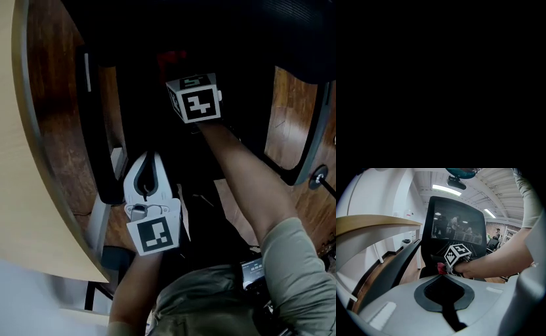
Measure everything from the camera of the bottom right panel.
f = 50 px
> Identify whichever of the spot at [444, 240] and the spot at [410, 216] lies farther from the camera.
the spot at [410, 216]
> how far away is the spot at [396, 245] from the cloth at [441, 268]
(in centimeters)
approximately 133.7 centimeters
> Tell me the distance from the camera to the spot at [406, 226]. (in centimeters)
approximately 22.8 centimeters
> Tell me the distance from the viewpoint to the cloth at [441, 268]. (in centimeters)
approximately 31.2 centimeters
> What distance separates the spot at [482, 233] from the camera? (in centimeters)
approximately 32.1 centimeters
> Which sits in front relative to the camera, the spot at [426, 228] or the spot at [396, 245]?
the spot at [426, 228]
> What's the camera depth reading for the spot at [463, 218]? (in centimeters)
approximately 29.5 centimeters
